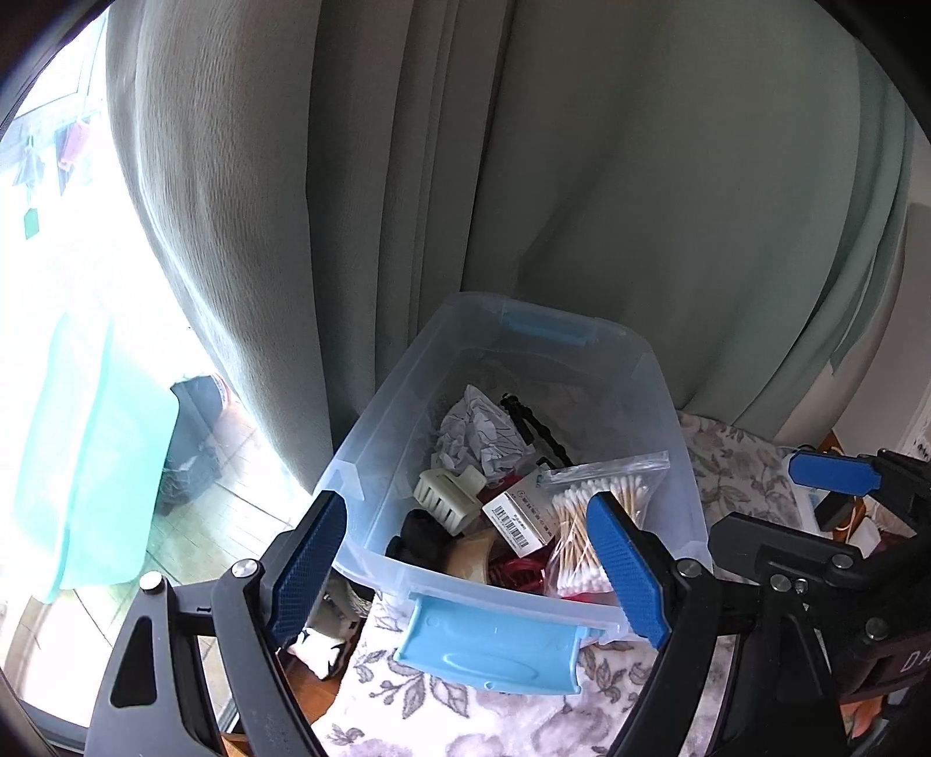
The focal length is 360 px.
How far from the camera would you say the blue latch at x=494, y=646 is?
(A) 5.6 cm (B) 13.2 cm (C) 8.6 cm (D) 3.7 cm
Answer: B
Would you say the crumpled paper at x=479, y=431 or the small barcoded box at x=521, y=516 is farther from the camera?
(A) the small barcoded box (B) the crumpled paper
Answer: B
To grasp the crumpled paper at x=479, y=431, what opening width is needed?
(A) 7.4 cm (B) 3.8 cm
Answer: A
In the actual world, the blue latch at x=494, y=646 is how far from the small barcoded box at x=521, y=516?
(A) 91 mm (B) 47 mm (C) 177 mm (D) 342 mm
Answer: A
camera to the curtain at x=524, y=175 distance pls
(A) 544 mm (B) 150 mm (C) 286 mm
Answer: C
